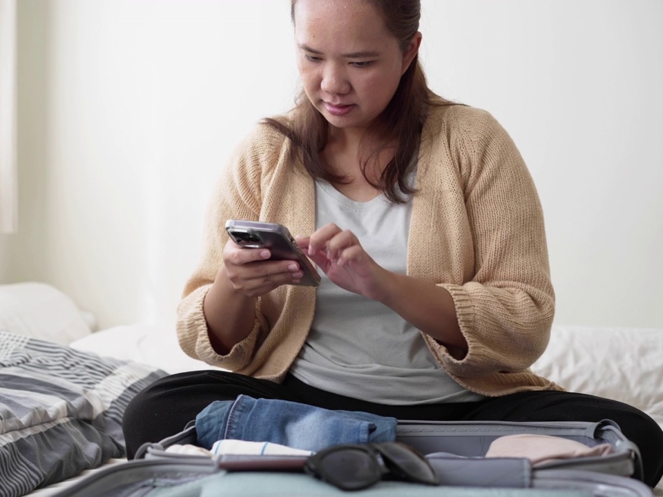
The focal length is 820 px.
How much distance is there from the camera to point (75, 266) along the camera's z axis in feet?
8.25

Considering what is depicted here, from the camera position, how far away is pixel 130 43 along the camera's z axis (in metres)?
2.42

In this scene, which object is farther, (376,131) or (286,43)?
(286,43)

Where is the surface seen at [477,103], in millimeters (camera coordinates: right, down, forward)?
(387, -386, 2183)

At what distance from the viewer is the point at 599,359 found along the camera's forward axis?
181 centimetres

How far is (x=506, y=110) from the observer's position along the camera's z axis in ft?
7.12

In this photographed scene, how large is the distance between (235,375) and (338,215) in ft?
0.92

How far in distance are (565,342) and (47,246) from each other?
1578mm

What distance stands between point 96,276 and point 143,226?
228 millimetres

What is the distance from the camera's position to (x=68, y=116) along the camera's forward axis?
2471 mm

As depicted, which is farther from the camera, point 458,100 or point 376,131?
point 458,100

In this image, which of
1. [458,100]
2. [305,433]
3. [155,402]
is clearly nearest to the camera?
[305,433]

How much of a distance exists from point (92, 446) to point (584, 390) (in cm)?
103

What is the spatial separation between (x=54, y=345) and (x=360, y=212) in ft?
2.71

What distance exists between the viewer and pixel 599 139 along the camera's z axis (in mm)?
2112

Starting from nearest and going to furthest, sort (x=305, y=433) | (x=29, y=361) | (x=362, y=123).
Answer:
(x=305, y=433)
(x=362, y=123)
(x=29, y=361)

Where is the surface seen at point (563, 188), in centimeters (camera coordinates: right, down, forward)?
(60, -16, 214)

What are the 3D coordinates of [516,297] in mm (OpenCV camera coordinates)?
(249, 65, 1107)

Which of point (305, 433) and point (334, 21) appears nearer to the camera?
point (305, 433)

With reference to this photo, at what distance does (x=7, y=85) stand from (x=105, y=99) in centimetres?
29

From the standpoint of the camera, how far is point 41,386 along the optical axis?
1.45 meters

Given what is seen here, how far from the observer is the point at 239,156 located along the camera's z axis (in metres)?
1.28

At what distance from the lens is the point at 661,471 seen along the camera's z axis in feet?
3.44
